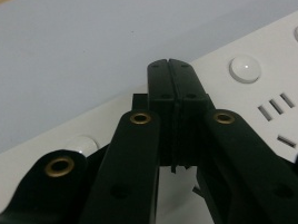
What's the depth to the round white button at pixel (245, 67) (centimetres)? 12 cm
